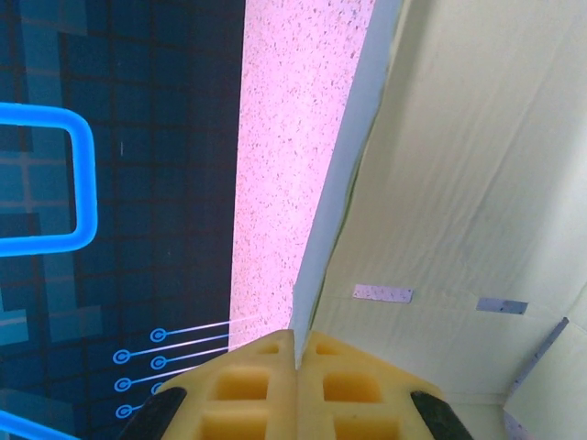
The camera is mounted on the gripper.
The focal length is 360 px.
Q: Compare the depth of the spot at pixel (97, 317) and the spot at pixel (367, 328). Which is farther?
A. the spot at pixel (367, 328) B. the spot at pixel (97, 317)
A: B
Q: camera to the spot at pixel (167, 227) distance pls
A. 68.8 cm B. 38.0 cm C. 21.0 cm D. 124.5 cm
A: B
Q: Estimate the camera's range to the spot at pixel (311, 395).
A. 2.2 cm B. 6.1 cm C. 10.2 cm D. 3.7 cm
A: B
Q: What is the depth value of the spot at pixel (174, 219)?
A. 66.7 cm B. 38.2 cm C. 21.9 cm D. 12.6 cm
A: B
